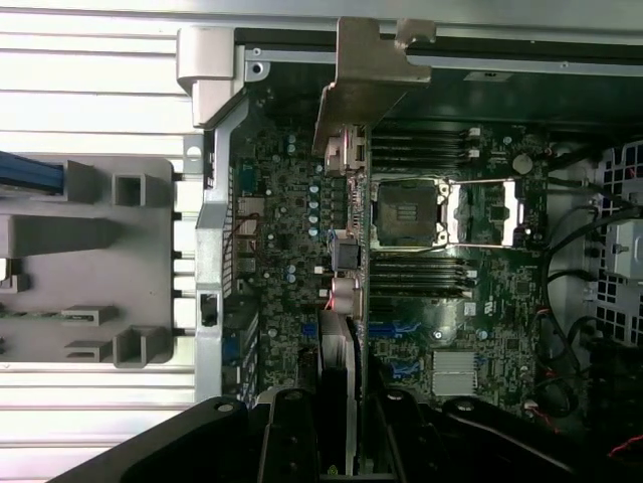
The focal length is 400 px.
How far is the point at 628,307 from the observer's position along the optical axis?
1.207 ft

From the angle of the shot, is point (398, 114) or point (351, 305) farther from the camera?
point (398, 114)

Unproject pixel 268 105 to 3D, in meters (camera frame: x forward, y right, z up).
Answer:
(0.338, -0.044, 0.121)

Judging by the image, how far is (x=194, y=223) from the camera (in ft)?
1.319

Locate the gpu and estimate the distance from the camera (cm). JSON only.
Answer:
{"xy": [339, 352], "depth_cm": 13.3}

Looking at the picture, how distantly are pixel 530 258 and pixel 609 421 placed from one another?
0.155 m

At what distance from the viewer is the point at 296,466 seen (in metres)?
0.074

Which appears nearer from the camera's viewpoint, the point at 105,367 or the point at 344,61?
the point at 344,61

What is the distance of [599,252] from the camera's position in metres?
0.397

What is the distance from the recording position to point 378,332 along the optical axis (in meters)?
0.390

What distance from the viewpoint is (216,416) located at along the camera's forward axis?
9.4cm

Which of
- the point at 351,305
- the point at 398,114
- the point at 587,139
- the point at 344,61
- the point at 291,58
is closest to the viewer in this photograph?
the point at 344,61

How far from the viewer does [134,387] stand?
1.333 ft

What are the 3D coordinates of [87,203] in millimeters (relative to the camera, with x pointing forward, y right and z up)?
(385, -228, 41)

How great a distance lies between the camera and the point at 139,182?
37.4cm

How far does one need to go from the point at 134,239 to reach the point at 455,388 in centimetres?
35.5

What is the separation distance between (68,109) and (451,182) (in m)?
0.388

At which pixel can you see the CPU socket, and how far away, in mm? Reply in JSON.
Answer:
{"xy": [407, 211], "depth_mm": 387}

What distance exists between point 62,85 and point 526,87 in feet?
1.391
